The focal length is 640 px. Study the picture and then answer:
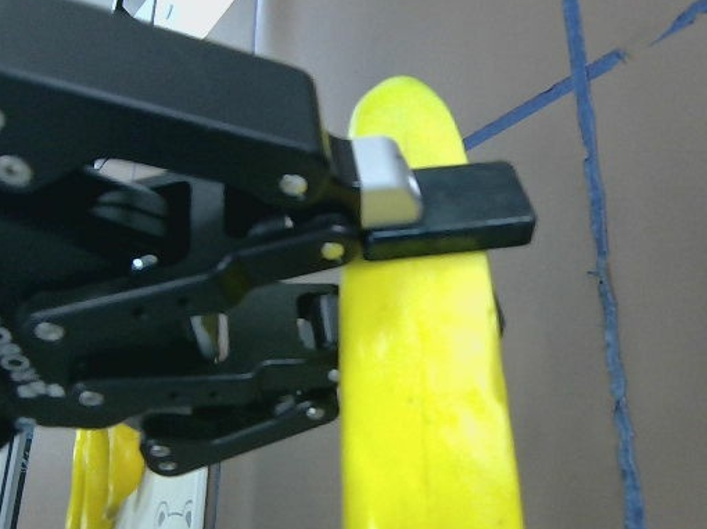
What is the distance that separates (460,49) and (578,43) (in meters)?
0.099

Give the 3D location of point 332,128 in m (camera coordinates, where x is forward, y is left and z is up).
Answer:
(0.545, 0.018, 0.115)

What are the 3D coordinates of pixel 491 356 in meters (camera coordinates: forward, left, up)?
(0.129, -0.028, -0.019)

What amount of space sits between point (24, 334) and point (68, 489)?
921 millimetres

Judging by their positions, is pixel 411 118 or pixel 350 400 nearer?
pixel 350 400

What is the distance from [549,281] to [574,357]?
0.043 m

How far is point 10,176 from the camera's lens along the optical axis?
10.7cm

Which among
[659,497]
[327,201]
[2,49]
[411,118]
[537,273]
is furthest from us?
[537,273]

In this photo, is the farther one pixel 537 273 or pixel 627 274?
pixel 537 273

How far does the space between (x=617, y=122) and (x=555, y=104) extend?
44mm

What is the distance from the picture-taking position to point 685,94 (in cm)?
28.6

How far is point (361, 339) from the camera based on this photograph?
135mm

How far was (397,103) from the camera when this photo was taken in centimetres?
16.7

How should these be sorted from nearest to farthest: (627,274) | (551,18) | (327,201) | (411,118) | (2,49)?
(2,49)
(327,201)
(411,118)
(627,274)
(551,18)

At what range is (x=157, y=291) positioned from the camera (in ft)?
0.411

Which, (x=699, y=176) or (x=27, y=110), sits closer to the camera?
(x=27, y=110)

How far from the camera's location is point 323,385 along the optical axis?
0.169 m

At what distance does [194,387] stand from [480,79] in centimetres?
31.1

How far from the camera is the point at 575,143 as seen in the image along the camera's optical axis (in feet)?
1.083

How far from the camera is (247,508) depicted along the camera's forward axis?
1.682ft

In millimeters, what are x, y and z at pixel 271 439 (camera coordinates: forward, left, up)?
(175, 23, -48)

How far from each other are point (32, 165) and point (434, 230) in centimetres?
7.3

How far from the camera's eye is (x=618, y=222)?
298 millimetres
